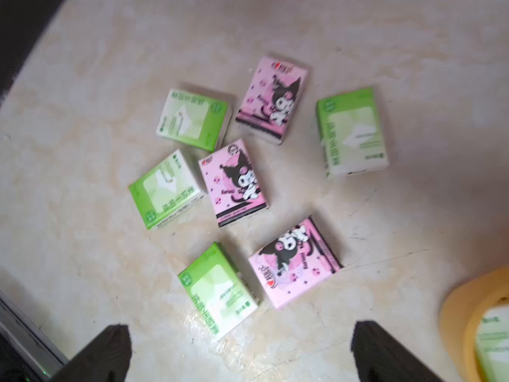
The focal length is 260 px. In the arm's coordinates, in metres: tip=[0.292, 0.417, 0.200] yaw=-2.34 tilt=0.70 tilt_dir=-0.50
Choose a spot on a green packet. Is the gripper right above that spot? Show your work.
Green packet: pixel (221, 295)
Where the gripper would land: (275, 291)
Gap right in the image ~ -0.052 m
Gap up in the image ~ -0.005 m
Image right, in the arm's axes = (cos(yaw), sin(yaw)) = (cos(-2.34), sin(-2.34)) = (-0.696, -0.718)
Image up, in the arm's axes = (-sin(yaw), cos(yaw)) = (0.718, -0.696)
Move = gap right * image right + gap up * image up = -0.052 * (-0.696, -0.718) + (-0.005) * (0.718, -0.696) = (0.033, 0.041) m
Goal = tip + move = (0.292, 0.417) + (0.033, 0.041) = (0.325, 0.458) m
Length of the move = sqrt(0.033**2 + 0.041**2) = 0.053 m
Lined up (within 0.02 m)? 0.053 >= 0.02, so no
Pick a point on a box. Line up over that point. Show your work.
Box: pixel (351, 134)
Where the gripper would land: (275, 291)
Gap right in the image ~ 0.075 m
Gap up in the image ~ 0.135 m
Image right, in the arm's axes = (cos(yaw), sin(yaw)) = (cos(-2.34), sin(-2.34)) = (-0.696, -0.718)
Image up, in the arm's axes = (-sin(yaw), cos(yaw)) = (0.718, -0.696)
Move = gap right * image right + gap up * image up = 0.075 * (-0.696, -0.718) + 0.135 * (0.718, -0.696) = (0.045, -0.148) m
Goal = tip + move = (0.292, 0.417) + (0.045, -0.148) = (0.337, 0.269) m
Length of the move = sqrt(0.045**2 + (-0.148)**2) = 0.155 m
Lined up to begin with (within 0.02 m)? 0.155 >= 0.02, so no
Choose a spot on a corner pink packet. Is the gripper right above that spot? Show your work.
Corner pink packet: pixel (236, 196)
Where the gripper would land: (275, 291)
Gap right in the image ~ -0.036 m
Gap up in the image ~ 0.085 m
Image right, in the arm's axes = (cos(yaw), sin(yaw)) = (cos(-2.34), sin(-2.34)) = (-0.696, -0.718)
Image up, in the arm's axes = (-sin(yaw), cos(yaw)) = (0.718, -0.696)
Move = gap right * image right + gap up * image up = -0.036 * (-0.696, -0.718) + 0.085 * (0.718, -0.696) = (0.086, -0.033) m
Goal = tip + move = (0.292, 0.417) + (0.086, -0.033) = (0.378, 0.384) m
Length of the move = sqrt(0.086**2 + (-0.033)**2) = 0.092 m
Lined up (within 0.02 m)? 0.092 >= 0.02, so no
